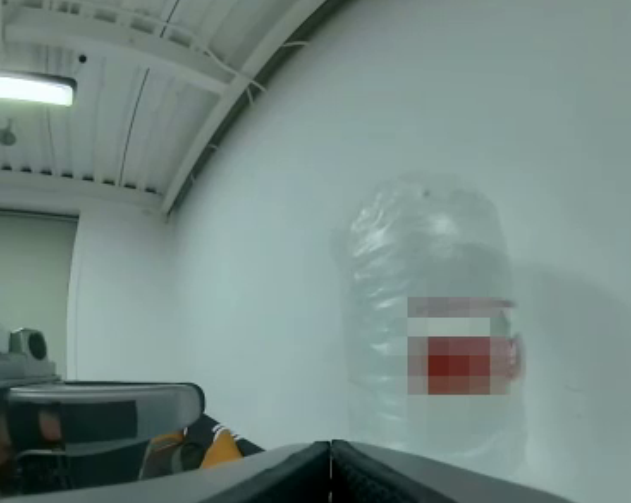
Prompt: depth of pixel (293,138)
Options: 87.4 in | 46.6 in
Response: 46.6 in

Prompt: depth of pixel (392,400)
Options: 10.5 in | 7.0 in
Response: 10.5 in

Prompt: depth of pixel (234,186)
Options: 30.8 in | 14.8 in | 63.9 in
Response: 63.9 in

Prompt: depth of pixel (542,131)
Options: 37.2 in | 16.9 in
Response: 16.9 in

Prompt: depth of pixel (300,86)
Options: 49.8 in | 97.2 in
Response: 49.8 in

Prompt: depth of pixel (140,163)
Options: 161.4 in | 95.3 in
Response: 95.3 in

